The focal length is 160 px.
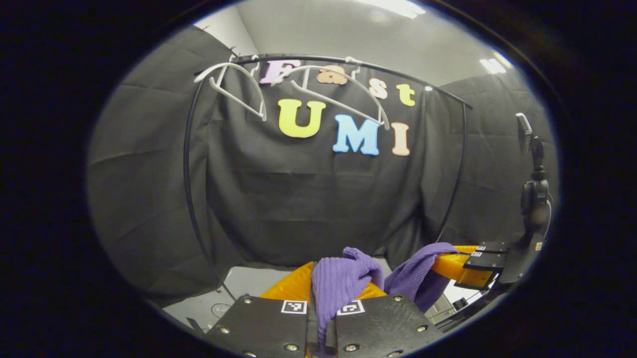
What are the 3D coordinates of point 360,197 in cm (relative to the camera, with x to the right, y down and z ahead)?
(27.8, 12.3, 103.3)

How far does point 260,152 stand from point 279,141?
145 mm

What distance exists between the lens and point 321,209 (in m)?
1.022

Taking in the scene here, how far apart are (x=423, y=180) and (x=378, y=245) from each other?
682 millimetres

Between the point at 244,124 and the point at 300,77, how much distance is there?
1.872 ft

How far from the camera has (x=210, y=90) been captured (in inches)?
31.02

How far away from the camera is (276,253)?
107.1 cm

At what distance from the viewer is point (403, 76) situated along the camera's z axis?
343mm

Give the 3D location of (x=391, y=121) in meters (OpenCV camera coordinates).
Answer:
(0.528, -0.490, 0.985)

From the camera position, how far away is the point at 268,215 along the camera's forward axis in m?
0.996

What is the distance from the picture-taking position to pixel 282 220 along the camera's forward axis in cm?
101.0

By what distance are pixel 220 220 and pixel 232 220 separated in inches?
4.19

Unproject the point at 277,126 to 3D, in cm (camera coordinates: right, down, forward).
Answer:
(-26.0, -39.1, 92.9)

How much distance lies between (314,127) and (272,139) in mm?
284

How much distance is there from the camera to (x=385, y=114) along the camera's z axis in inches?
38.53

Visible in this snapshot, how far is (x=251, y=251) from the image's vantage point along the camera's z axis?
106.3 centimetres

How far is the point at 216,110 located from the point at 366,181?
1.214 m

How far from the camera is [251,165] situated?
3.099 ft
